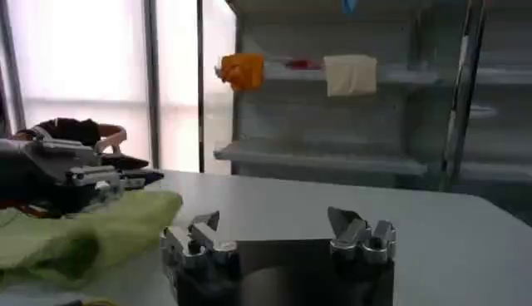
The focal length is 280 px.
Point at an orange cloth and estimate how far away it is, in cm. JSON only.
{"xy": [243, 65], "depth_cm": 114.8}
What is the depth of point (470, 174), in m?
1.08
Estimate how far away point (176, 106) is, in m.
1.92
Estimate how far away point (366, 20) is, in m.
1.38
